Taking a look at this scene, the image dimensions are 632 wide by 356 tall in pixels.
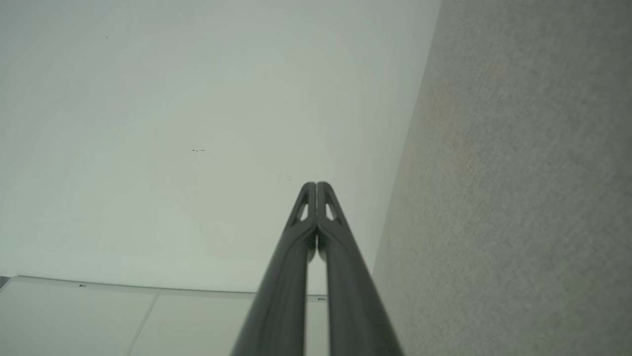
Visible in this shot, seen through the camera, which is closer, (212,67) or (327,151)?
(212,67)

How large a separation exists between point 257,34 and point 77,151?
0.60 meters

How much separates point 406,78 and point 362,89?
9.8 cm

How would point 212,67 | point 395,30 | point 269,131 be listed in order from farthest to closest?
point 269,131
point 212,67
point 395,30

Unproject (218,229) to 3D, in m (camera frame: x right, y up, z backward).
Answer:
(-0.334, -0.186, -0.836)

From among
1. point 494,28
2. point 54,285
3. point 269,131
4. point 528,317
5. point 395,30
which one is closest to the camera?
point 528,317

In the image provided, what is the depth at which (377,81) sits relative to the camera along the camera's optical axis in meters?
0.54

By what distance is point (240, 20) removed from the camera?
1.577ft

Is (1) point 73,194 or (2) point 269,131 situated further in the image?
(1) point 73,194

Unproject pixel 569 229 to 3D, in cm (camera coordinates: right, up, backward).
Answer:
(14.3, -3.0, -12.9)

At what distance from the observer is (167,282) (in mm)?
914

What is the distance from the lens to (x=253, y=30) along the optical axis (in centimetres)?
49.2

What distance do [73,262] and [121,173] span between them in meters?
0.55

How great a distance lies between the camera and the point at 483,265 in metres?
0.19

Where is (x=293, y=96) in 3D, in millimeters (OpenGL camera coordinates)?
(-51, 188, -570)

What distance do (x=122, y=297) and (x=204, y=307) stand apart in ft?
1.01

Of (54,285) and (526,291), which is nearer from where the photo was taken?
(526,291)

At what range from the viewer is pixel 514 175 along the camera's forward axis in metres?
0.17

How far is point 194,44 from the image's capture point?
1.675 ft

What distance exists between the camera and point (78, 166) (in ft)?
2.17

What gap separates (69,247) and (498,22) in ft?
4.25

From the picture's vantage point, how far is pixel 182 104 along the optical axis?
59.2 cm

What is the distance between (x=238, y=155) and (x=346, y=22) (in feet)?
1.38
